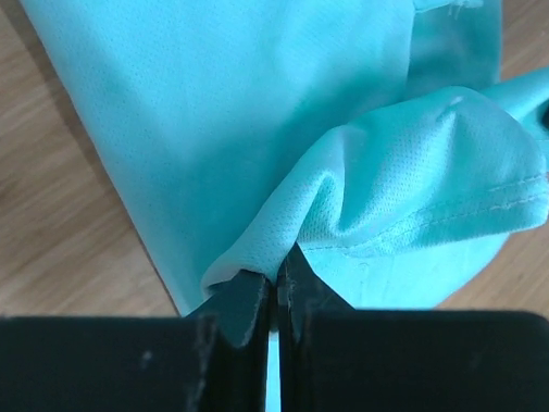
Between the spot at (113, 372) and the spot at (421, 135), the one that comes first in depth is the spot at (113, 372).
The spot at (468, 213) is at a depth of 15 cm.
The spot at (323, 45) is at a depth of 16 cm.
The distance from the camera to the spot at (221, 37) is 14 cm.
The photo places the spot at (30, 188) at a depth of 14 cm.
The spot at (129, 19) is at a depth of 12 cm.
